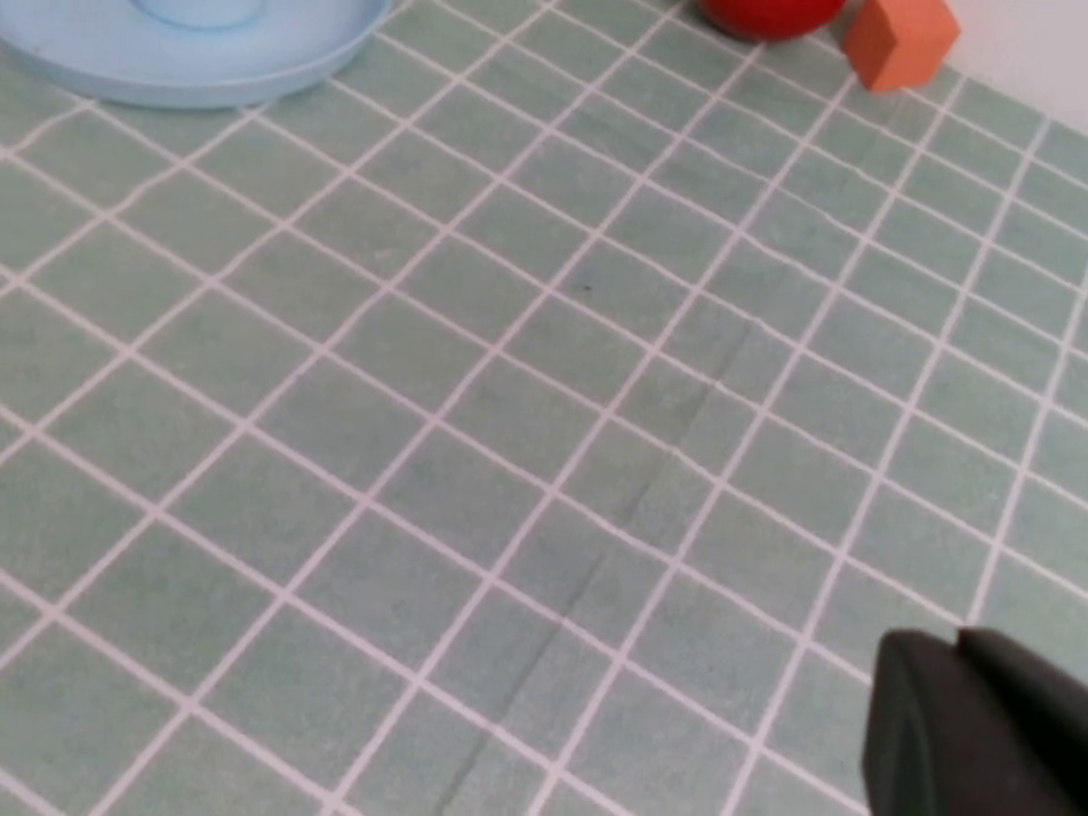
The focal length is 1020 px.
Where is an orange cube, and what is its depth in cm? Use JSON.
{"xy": [903, 36], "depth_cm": 48.1}
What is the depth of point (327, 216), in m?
0.383
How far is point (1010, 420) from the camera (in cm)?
39.5
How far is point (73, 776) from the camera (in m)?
0.260
